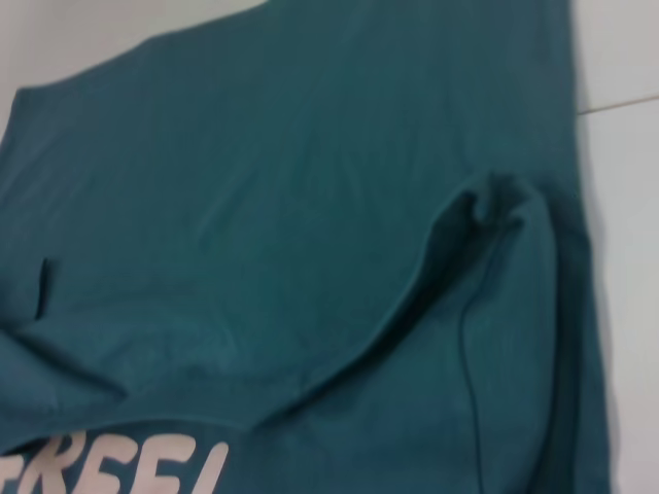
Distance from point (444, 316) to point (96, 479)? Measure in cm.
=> 21.1 centimetres
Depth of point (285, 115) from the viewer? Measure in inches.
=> 17.0 inches
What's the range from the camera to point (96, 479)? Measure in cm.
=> 34.3 centimetres
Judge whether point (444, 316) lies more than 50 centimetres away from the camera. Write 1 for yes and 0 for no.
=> 0
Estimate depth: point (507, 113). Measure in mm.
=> 342 millimetres
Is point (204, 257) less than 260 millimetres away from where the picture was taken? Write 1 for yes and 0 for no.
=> 0
